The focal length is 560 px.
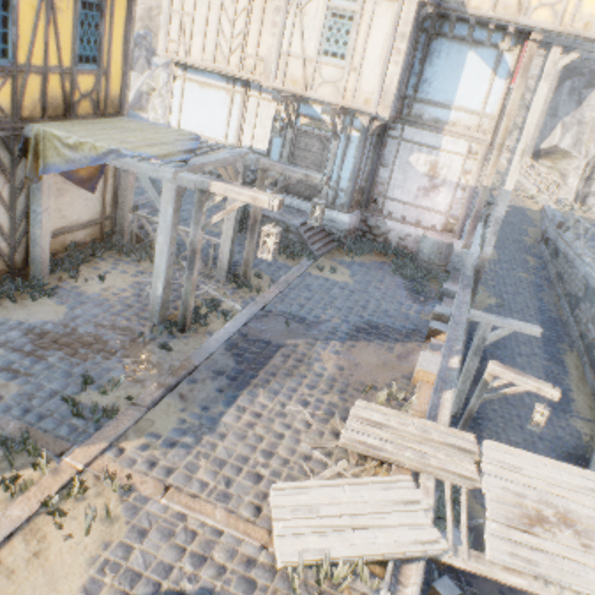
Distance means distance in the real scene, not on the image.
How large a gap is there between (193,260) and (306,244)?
609cm

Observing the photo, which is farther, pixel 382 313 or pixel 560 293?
pixel 560 293

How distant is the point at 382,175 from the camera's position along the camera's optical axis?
1709 cm

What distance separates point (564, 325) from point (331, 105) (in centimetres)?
1233

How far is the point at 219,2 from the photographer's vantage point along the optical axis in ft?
57.6

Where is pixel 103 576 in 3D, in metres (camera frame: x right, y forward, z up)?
(-1.99, 5.99, -2.86)

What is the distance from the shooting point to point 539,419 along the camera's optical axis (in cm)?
1200

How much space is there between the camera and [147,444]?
309 inches

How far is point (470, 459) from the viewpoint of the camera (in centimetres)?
851

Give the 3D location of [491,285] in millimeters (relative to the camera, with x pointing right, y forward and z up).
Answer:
(7911, 22715, 547)

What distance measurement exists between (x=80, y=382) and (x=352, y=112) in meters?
10.8

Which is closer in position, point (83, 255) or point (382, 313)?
point (83, 255)

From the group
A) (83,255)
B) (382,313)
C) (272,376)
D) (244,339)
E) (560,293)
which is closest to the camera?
(272,376)

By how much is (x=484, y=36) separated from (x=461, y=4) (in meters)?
1.14

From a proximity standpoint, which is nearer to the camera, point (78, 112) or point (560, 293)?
point (78, 112)

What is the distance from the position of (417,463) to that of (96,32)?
10000 mm

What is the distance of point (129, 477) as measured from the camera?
23.3 ft

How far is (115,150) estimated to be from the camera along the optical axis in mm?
9705

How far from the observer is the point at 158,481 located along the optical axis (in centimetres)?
728

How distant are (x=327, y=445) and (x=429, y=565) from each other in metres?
4.52

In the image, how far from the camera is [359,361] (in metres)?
11.0

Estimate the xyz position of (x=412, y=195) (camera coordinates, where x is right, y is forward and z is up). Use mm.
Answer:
(3503, 16973, 3146)

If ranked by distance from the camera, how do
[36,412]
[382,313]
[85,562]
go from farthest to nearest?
1. [382,313]
2. [36,412]
3. [85,562]
